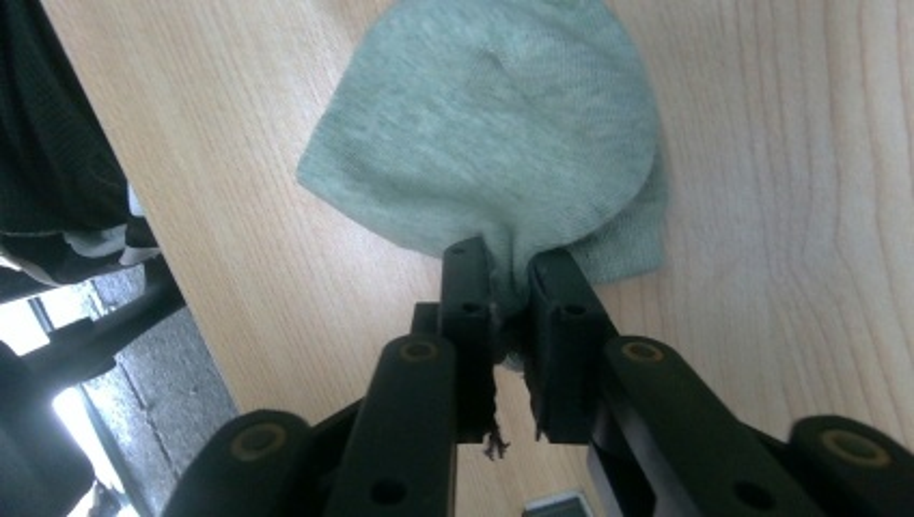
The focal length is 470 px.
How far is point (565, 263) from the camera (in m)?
0.092
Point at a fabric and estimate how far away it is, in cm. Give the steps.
Location: (486, 132)
Edge pixels: (305, 156), (658, 156)
Size in pixels = 658 - 305 = 353 px
Actual size: about 7.0 cm
Distance = focal length * actual size / size in pixels = 470 * 7.0 / 353 = 9.3 cm
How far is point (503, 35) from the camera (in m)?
0.081
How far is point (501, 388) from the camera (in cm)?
14.0
